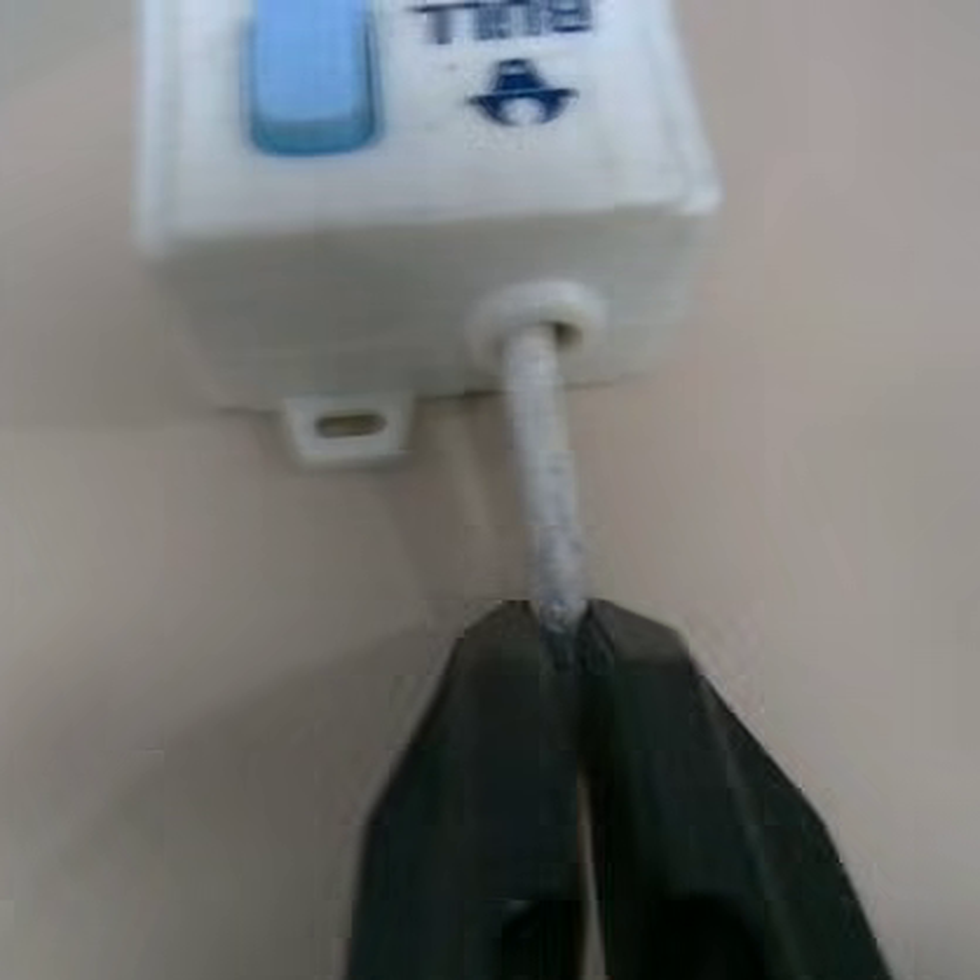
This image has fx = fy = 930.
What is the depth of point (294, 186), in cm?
9.2
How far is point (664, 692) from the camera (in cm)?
7.4
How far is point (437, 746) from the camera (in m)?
0.073
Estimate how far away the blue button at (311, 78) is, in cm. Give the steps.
Real size ≈ 1.3 cm
Endpoints: (242, 78), (371, 78)
Size in the image = 371 − 242 = 129 px
Depth = focal length × real size ÷ size in the image = 930 × 1.3 ÷ 129 = 9.4 cm
